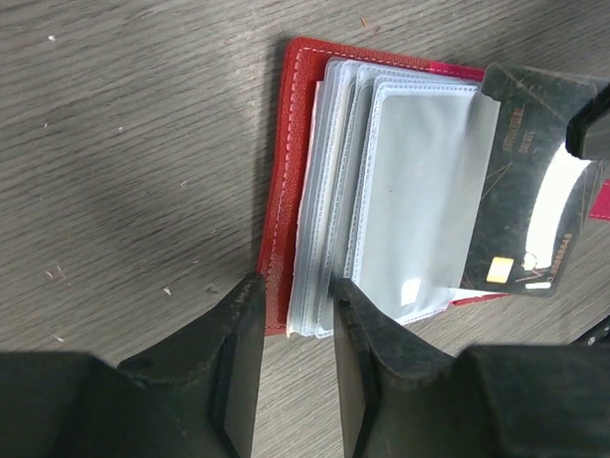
how far left-right is the dark credit card relative to the hand
No need to be exact.
I'd say 90 millimeters right.

Advance the TCP 70 millimeters along its approach direction: would it remain short of the dark credit card? Reply YES or NO.
NO

